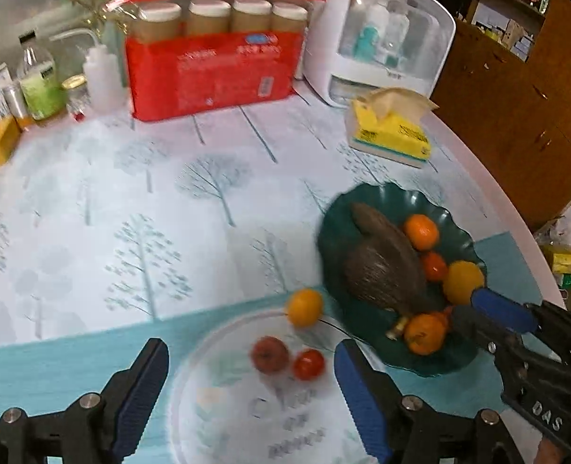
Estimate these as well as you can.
how far the point at [373, 148] from the point at [359, 244]
I need it in millimeters. Return JSON.
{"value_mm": 240}
how far the point at [416, 132] from the point at [338, 102]
I need it in millimeters. Return JSON.
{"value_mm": 165}
how far the point at [166, 198] from the point at [141, 69]
I need it in millimeters. Return JSON.
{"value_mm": 196}
Which is nearest the camera out of the point at [373, 148] and the point at [359, 244]? Return JSON.
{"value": "point at [359, 244]"}
depth check: the point at [416, 132] vs the point at [166, 198], which is farther
Return JSON.
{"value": "point at [416, 132]"}
Out of the point at [141, 69] and the point at [228, 370], which one is the farther away? Return JSON.
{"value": "point at [141, 69]"}
